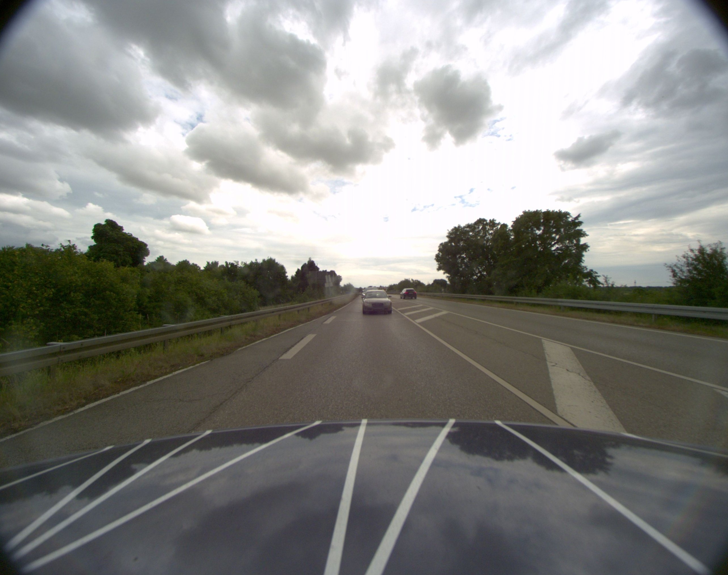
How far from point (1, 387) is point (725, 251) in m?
17.5

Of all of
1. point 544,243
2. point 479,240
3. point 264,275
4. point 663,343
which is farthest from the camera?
point 264,275

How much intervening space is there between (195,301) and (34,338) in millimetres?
11447

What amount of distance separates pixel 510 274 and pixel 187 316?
26.4 meters

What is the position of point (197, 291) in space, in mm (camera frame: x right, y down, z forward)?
(-13054, 318, 20394)

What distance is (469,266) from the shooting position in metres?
31.0

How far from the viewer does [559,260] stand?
22192 mm

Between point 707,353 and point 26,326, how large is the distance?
20399 mm

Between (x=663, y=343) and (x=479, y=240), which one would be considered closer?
(x=663, y=343)

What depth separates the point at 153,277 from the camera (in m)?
17.7

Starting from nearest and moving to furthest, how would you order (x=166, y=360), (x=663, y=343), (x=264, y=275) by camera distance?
(x=166, y=360) < (x=663, y=343) < (x=264, y=275)

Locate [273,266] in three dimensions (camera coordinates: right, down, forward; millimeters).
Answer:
(-17025, -3864, 49002)

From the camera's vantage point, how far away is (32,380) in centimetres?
368

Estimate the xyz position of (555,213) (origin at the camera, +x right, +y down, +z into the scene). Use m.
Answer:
(17.31, -6.66, 23.37)

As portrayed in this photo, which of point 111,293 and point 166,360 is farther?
point 111,293

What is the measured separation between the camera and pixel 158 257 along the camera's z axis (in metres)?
53.6

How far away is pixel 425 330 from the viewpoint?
9.76m

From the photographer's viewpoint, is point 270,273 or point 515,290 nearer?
point 515,290

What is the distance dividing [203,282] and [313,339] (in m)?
20.0

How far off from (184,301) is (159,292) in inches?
63.1

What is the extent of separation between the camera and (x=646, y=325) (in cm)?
889

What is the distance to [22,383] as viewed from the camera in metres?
3.60

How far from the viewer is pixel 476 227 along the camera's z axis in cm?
3153
